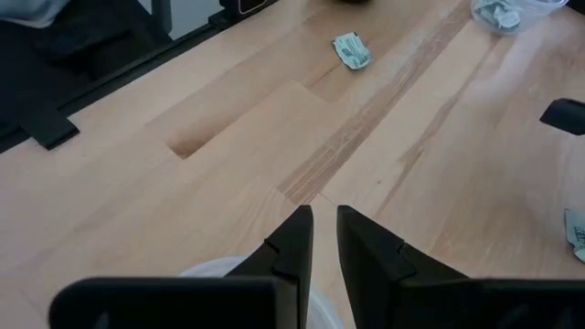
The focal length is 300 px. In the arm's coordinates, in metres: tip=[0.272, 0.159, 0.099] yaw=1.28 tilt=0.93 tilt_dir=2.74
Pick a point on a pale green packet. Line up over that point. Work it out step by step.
Pale green packet: at (354, 54)
Spot straight below the gripper: (286, 277)
Error right in the picture ≈ 0.065 m
Error up in the picture ≈ 0.224 m
Picture right, in the arm's axes = (cos(yaw), sin(yaw)) = (cos(1.28), sin(1.28)) = (0.287, 0.958)
Picture up, in the arm's axes = (-sin(yaw), cos(yaw)) = (-0.958, 0.287)
Move = error right * picture right + error up * picture up = 0.065 * (0.287, 0.958) + 0.224 * (-0.958, 0.287) = (-0.196, 0.127) m
Goal = tip + move = (0.272, 0.159) + (-0.196, 0.127) = (0.076, 0.286) m
Length of the move = sqrt((-0.196)^2 + 0.127^2) = 0.234 m
Lined up to begin with (within 0.02 m)? 0.234 >= 0.02, so no
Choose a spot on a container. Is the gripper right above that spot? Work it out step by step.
Container: at (506, 16)
Spot straight below the gripper: (286, 277)
Error right in the picture ≈ 0.275 m
Error up in the picture ≈ 0.324 m
Picture right, in the arm's axes = (cos(yaw), sin(yaw)) = (cos(1.28), sin(1.28)) = (0.287, 0.958)
Picture up, in the arm's axes = (-sin(yaw), cos(yaw)) = (-0.958, 0.287)
Move = error right * picture right + error up * picture up = 0.275 * (0.287, 0.958) + 0.324 * (-0.958, 0.287) = (-0.231, 0.356) m
Goal = tip + move = (0.272, 0.159) + (-0.231, 0.356) = (0.041, 0.515) m
Length of the move = sqrt((-0.231)^2 + 0.356^2) = 0.424 m
Lined up (within 0.02 m)? 0.424 >= 0.02, so no
